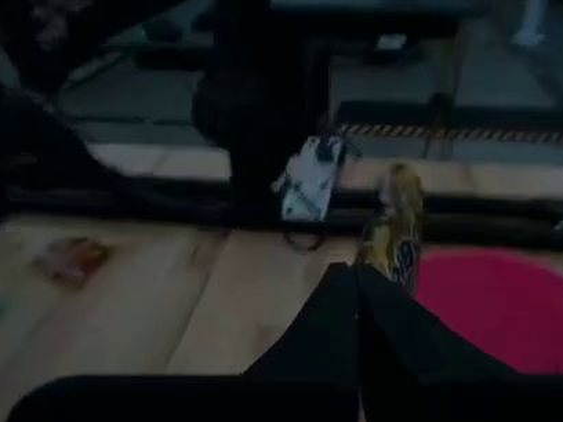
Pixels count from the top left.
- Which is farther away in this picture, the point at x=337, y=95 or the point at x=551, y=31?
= point at x=551, y=31
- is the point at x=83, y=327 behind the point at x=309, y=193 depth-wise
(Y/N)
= N.
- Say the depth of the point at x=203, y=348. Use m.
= 0.385
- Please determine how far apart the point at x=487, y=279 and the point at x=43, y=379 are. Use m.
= 0.349
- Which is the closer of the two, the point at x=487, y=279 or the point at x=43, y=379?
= point at x=487, y=279
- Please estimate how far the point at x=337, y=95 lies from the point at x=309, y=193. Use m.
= 2.523
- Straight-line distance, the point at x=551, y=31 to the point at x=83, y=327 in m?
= 4.714
